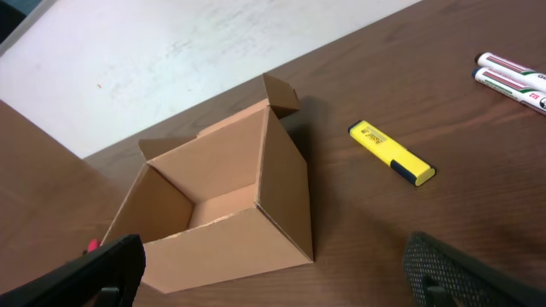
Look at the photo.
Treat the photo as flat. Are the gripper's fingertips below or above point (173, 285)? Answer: above
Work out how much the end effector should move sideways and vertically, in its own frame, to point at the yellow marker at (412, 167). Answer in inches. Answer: 5 to the right and 2 down
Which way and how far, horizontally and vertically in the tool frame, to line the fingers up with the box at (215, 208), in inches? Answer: 3 to the left and 6 down
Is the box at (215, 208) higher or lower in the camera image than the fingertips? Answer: higher
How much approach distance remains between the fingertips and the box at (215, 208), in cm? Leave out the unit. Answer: 25
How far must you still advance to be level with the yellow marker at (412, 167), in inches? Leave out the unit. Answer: 6
